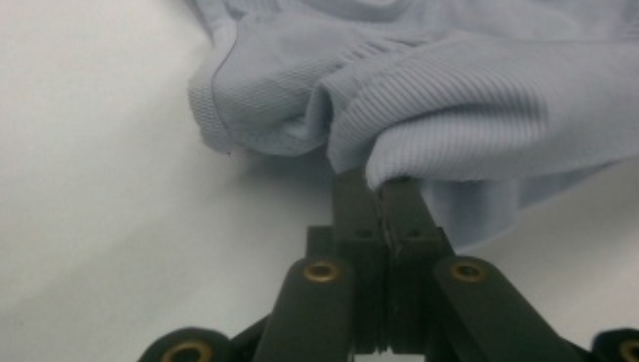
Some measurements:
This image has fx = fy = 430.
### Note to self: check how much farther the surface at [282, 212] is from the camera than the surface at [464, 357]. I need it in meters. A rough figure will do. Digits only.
0.13

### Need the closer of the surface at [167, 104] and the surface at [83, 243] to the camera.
surface at [83, 243]

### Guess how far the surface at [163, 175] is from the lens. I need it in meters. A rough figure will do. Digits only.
0.19

